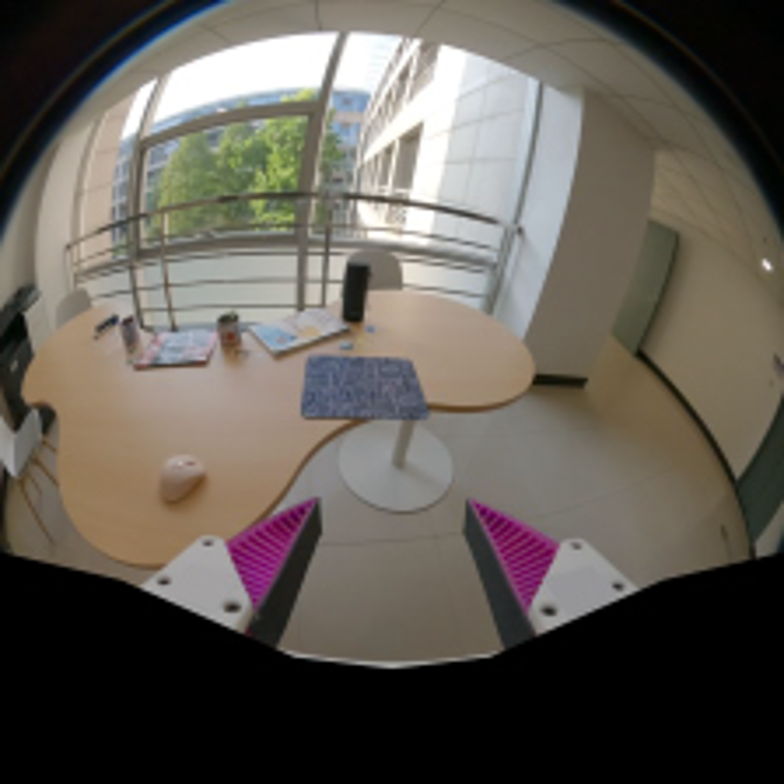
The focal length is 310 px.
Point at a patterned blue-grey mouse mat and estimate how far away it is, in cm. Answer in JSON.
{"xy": [362, 383], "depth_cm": 78.5}
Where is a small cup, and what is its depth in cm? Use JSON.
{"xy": [229, 334], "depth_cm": 80.5}
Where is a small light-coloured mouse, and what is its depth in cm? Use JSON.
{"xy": [183, 477], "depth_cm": 44.6}
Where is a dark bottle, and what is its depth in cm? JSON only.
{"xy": [355, 292], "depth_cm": 98.9}
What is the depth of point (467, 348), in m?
1.031
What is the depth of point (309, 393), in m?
0.724
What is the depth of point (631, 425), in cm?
211.8
